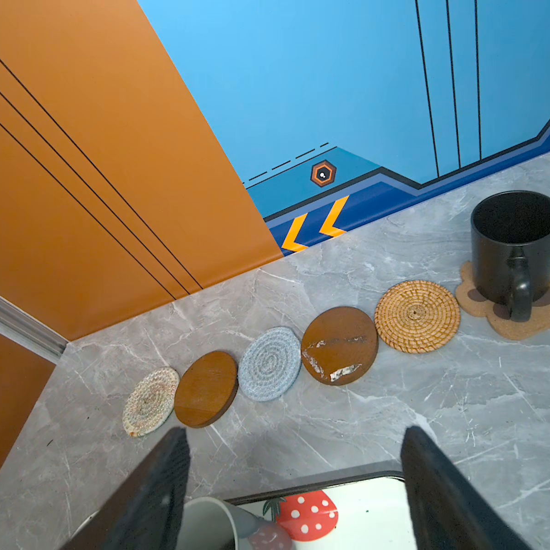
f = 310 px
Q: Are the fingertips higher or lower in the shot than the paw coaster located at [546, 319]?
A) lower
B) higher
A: A
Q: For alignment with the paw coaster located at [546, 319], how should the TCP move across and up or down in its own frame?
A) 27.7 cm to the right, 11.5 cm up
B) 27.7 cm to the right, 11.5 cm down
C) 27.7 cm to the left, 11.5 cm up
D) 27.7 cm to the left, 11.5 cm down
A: B
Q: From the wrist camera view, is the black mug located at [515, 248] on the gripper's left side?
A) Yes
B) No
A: B
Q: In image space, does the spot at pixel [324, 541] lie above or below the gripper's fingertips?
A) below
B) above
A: A
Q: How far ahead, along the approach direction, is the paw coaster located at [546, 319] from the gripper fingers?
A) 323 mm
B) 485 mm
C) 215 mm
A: C
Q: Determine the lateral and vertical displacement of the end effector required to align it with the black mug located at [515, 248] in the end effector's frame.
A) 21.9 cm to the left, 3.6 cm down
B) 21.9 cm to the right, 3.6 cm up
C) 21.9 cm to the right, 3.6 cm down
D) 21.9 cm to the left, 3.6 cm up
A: C
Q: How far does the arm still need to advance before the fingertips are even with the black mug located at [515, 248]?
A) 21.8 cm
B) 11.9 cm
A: A
